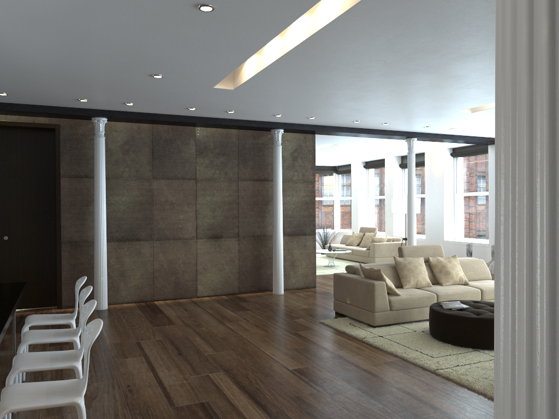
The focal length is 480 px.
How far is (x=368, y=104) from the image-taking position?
6.94 meters

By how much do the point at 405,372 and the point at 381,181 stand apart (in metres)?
11.2

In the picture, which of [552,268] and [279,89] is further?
[279,89]

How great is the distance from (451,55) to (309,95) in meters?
2.08

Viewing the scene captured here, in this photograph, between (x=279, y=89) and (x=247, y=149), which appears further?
(x=247, y=149)

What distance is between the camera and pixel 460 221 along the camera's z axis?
12108mm

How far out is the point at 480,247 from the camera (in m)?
11.1

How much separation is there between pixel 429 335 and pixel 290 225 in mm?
3788

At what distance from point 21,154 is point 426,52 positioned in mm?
6009

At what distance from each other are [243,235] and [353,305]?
9.14 feet

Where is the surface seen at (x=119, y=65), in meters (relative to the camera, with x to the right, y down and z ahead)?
(-1.65, -1.48, 4.98)

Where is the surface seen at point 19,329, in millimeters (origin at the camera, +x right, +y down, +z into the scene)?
(-3292, 1524, 6128)

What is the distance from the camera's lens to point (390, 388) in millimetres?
4062

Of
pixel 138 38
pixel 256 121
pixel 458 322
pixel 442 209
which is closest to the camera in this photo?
pixel 138 38

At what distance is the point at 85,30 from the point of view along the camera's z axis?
398cm

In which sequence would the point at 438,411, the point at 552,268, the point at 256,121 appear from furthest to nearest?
1. the point at 256,121
2. the point at 438,411
3. the point at 552,268

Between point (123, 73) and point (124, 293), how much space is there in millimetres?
3807

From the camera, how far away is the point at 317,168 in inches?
675

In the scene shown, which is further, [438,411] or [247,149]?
[247,149]

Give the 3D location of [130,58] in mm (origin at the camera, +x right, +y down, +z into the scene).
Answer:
(-1452, -1479, 4726)

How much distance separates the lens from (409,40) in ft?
14.0

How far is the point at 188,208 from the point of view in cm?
815

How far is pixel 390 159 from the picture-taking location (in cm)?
1413
